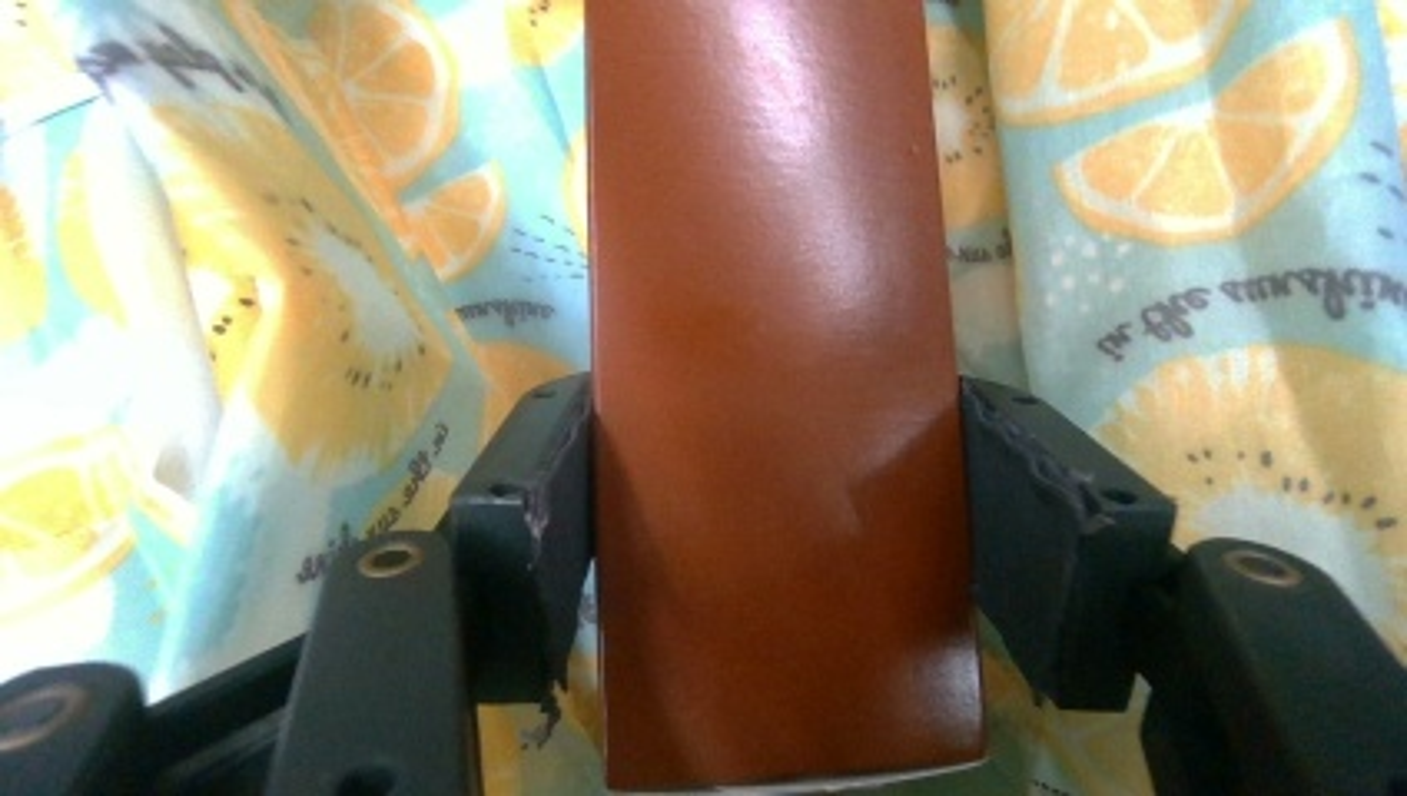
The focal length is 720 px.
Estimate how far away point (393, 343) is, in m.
0.09
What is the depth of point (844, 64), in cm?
9.6
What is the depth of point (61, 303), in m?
0.13
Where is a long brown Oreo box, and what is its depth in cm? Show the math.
Location: (788, 671)
Opposite edges: (595, 396), (957, 381)
Size in the image = √((957 − 595)² + (396 − 381)²) = 362 px
Physical size ≈ 4.5 cm
Depth = focal length × physical size ÷ size in the image = 720 × 4.5 ÷ 362 = 9.0 cm
